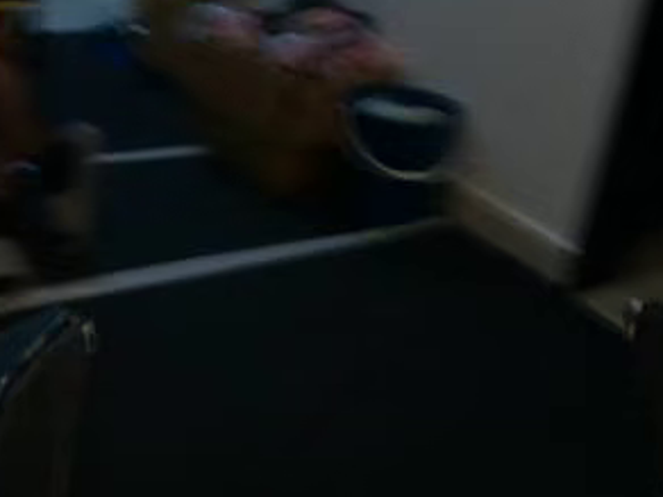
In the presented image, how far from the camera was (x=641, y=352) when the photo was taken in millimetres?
111

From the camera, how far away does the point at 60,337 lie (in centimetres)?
11.1

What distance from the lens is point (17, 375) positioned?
0.087 metres

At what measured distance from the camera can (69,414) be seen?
0.103m
